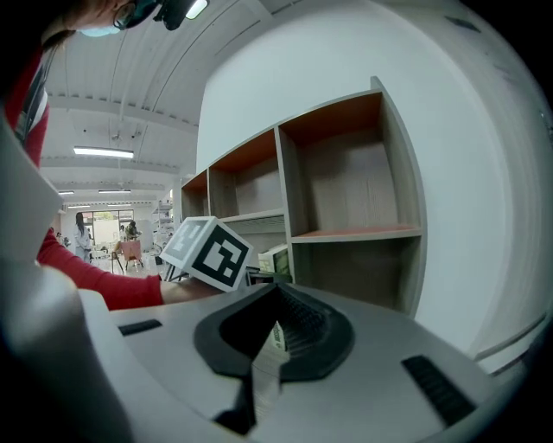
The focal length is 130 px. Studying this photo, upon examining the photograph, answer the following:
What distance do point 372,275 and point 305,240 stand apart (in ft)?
0.744

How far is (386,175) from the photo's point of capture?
267 millimetres

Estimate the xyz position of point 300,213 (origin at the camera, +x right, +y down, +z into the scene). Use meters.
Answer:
(0.057, -0.018, 0.328)

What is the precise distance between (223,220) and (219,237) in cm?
27.0

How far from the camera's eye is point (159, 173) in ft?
9.213

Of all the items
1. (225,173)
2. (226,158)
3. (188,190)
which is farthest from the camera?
(188,190)

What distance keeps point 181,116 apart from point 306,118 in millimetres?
2445

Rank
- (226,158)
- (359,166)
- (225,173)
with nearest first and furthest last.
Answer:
(359,166) → (226,158) → (225,173)

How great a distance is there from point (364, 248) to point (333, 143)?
303mm

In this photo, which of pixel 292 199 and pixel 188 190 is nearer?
pixel 292 199

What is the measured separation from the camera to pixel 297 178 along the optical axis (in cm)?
33.6

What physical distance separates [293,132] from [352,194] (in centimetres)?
22.6

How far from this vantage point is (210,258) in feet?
0.442

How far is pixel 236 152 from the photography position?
0.373 metres

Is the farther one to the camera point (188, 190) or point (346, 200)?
point (188, 190)

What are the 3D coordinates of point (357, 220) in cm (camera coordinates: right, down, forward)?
(21.0, 0.0, 31.5)

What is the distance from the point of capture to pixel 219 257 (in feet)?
0.467

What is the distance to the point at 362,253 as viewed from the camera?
0.302 metres

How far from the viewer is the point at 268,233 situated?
1.518ft

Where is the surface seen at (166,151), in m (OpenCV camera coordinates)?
(-2.512, -1.542, 2.222)

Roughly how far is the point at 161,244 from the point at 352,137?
495.1 centimetres

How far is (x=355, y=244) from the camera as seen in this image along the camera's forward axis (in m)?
0.311

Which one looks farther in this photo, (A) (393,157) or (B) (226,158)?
(B) (226,158)
